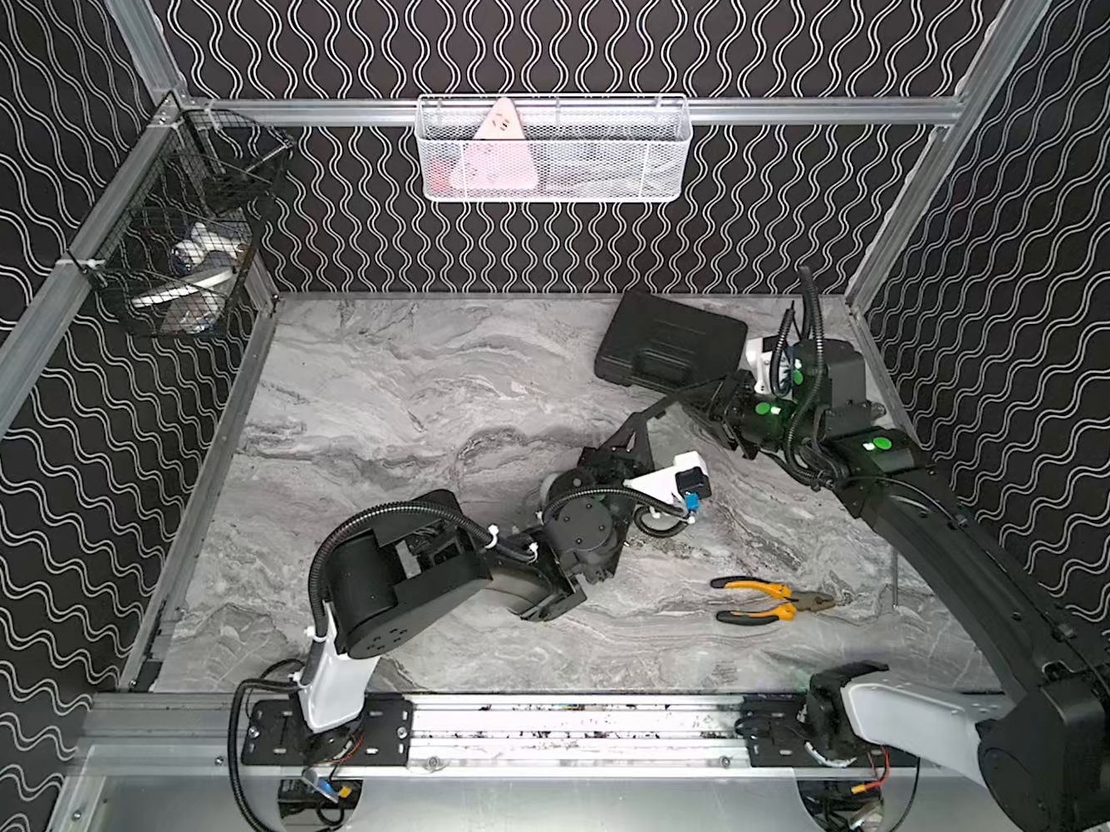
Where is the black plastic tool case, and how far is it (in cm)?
(650, 342), 109.0 cm
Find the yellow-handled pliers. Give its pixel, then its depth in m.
(792, 599), 0.863 m
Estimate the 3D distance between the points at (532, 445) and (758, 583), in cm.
39.3
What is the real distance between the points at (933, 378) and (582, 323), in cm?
60.4
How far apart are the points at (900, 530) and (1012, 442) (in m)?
0.482
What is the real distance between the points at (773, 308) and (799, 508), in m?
0.436
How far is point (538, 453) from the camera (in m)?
1.014
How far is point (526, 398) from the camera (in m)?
1.082
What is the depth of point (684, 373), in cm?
105.9
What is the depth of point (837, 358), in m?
0.595
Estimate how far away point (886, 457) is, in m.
0.569
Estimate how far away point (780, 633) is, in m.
0.836
